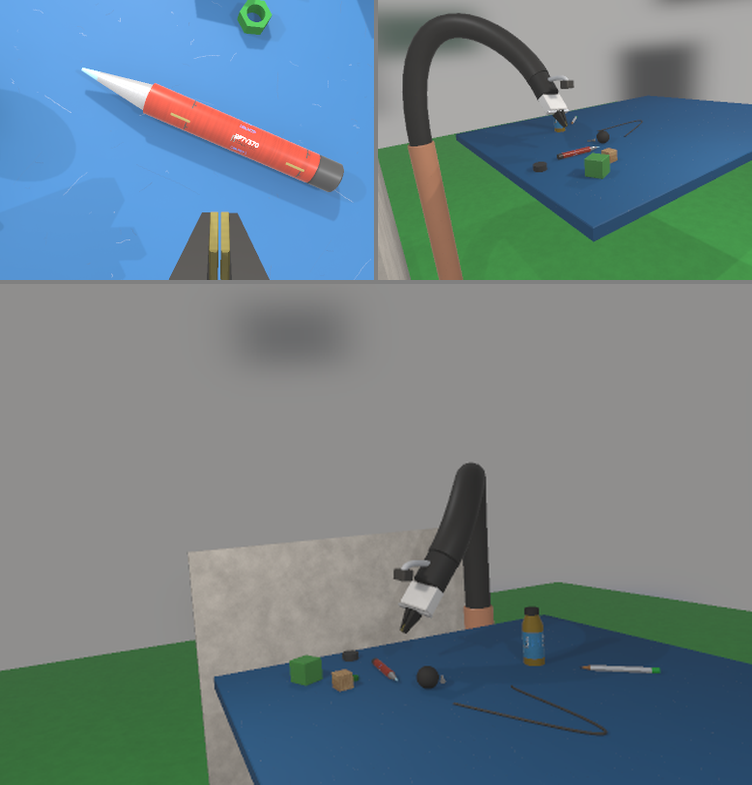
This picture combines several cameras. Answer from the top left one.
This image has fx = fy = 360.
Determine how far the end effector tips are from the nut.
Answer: 145 mm
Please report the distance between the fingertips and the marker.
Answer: 79 mm
